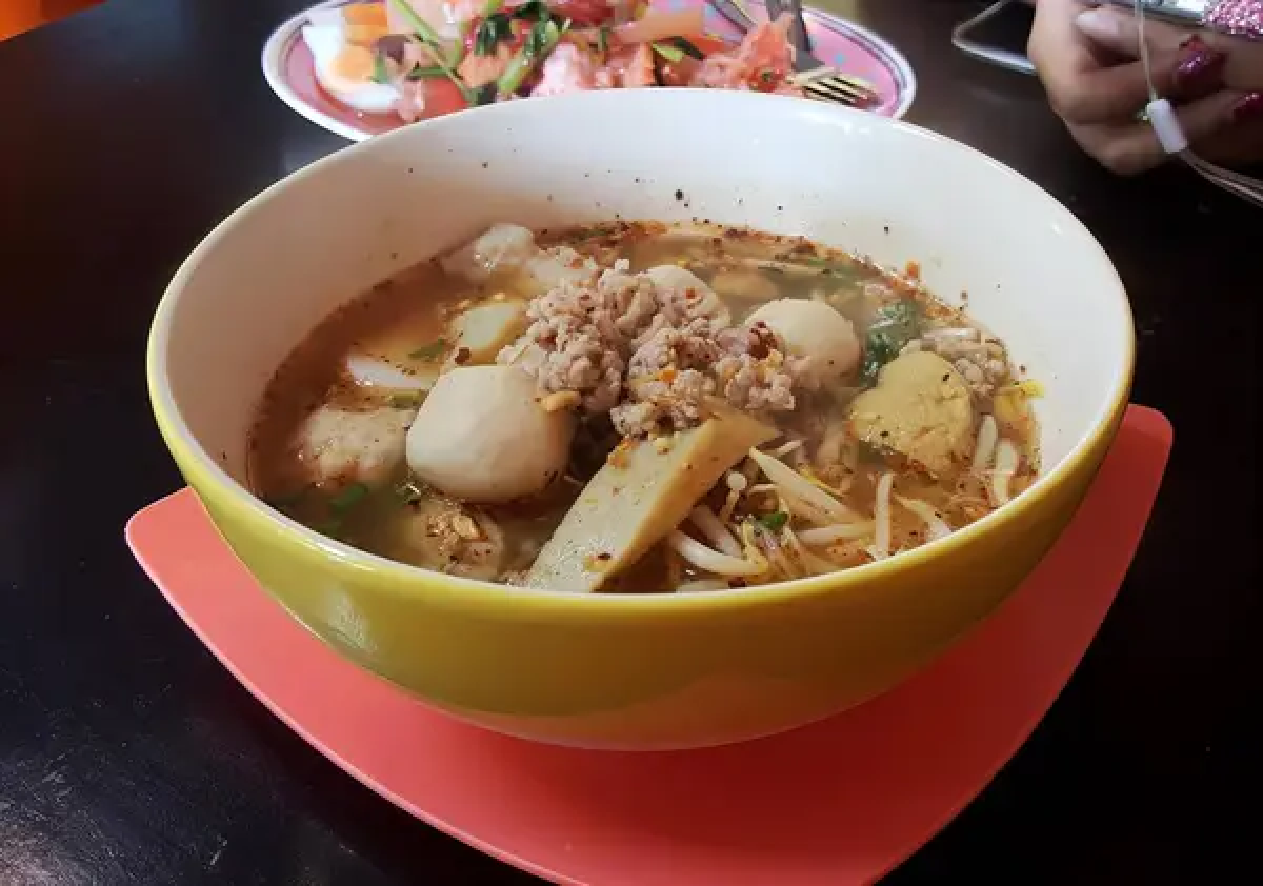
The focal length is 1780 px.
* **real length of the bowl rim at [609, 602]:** 6 inches
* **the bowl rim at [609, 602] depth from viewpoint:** 11 inches
